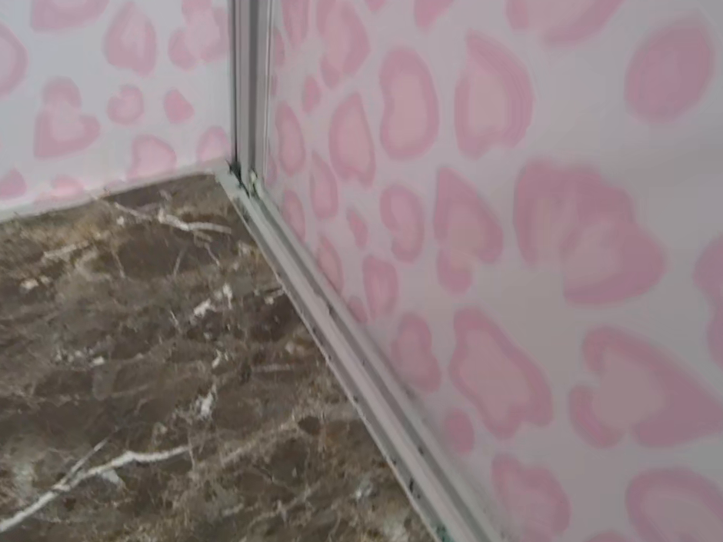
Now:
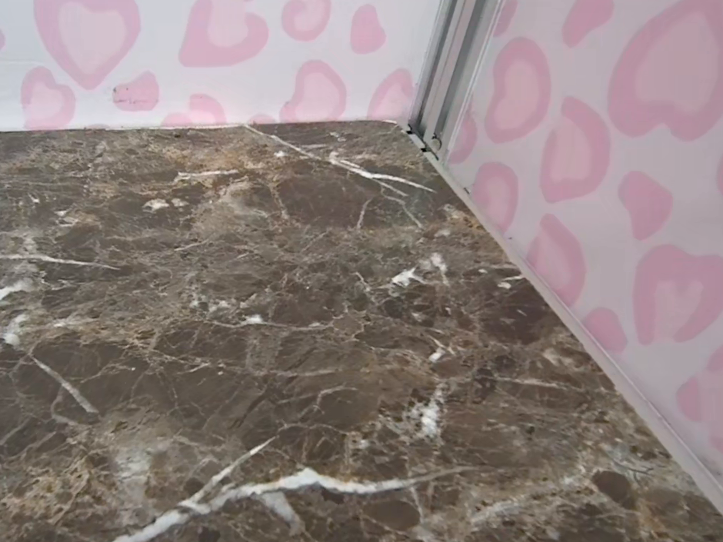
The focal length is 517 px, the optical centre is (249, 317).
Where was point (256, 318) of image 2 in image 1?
[100, 359]
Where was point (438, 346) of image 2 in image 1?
[218, 354]
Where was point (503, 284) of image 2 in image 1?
[269, 299]
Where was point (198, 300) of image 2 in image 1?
[61, 354]
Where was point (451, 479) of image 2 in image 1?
[214, 439]
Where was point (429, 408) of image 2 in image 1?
[207, 398]
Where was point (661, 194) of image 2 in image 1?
[362, 221]
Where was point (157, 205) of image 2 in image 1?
[29, 285]
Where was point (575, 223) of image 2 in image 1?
[332, 236]
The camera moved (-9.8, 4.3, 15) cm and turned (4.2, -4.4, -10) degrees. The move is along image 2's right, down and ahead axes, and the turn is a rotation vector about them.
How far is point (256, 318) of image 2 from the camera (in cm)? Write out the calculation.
In image 1: (100, 359)
Lens distortion: small
With the camera's turn undone = (100, 359) rotated by (-4.2, 4.4, 10) degrees = (133, 373)
Disparity in x = 133 − 256 = -123 px
Pixels from centre = 133 − 249 = -116 px
Depth = (focal length × move right − pixels from centre × move ahead) ÷ disparity = (517 × (-9.8) − (-116) × 15) ÷ (-123) = (-5066.6 − (-1740)) ÷ (-123) = -3326.6 ÷ (-123) = 27.0 cm
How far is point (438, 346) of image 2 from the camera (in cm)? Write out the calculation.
In image 1: (218, 354)
Lens distortion: small
With the camera's turn undone = (218, 354) rotated by (-4.2, 4.4, 10) degrees = (248, 390)
Disparity in x = 248 − 438 = -190 px
Pixels from centre = 248 − 249 = -1 px
Depth = (focal length × move right − pixels from centre × move ahead) ÷ disparity = (517 × (-9.8) − (-1) × 15) ÷ (-190) = (-5066.6 − (-15)) ÷ (-190) = -5051.6 ÷ (-190) = 26.6 cm
